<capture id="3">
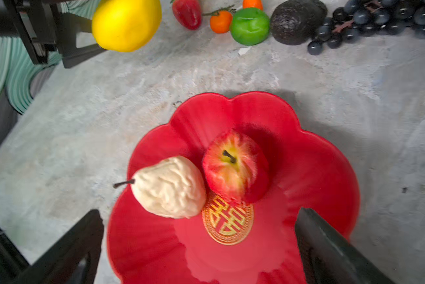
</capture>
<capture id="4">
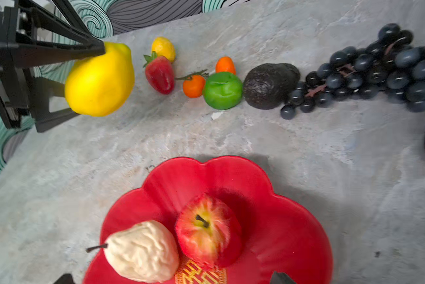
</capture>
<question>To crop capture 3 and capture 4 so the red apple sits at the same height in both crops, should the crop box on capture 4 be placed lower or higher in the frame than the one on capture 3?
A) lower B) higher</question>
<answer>A)</answer>
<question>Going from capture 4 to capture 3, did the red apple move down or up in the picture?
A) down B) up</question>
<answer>B)</answer>
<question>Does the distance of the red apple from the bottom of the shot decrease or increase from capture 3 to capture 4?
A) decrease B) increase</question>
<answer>A)</answer>
